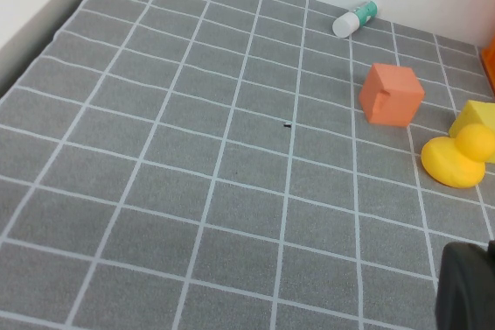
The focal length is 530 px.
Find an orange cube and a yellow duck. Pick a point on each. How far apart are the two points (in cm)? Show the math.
Orange cube: at (393, 94), depth ≈ 43.1 cm
Yellow duck: at (455, 161), depth ≈ 40.1 cm
Difference across the image ≈ 6.7 cm
Depth difference = 43.1 − 40.1 = 3.0 cm
Straight-line distance = √(difference across the image² + depth difference²) = √(6.7² + 3.0²) = 7.3 cm
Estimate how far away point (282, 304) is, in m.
0.296
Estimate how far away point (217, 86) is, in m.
0.440
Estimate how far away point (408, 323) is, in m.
0.307
